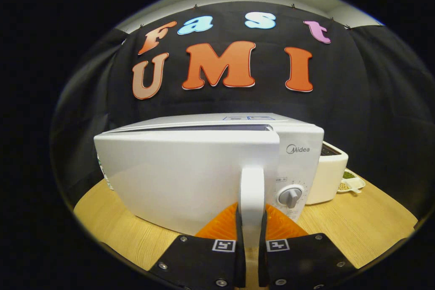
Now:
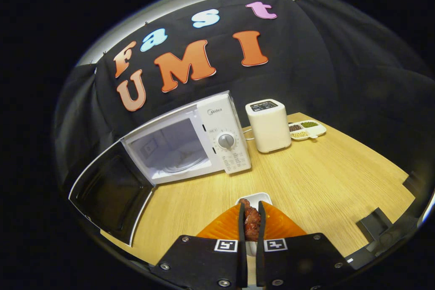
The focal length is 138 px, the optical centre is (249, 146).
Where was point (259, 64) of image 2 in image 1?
[303, 91]
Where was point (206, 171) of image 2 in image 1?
hidden
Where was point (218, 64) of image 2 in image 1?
[259, 76]
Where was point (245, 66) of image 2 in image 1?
[288, 88]
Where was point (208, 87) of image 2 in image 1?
[237, 101]
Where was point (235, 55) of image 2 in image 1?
[281, 72]
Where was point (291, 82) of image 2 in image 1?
[328, 119]
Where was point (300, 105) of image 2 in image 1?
hidden
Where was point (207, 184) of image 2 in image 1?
hidden
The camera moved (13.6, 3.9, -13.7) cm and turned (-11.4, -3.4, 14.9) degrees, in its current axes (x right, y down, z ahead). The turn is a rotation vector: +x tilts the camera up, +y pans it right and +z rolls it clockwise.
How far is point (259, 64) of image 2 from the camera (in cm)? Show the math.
Same point in image 1: (303, 91)
Lens distortion: too large to triangulate
Estimated depth ≈ 63.5 cm
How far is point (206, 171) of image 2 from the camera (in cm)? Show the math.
Same point in image 1: hidden, so can't triangulate
Estimated depth ≈ 42.0 cm
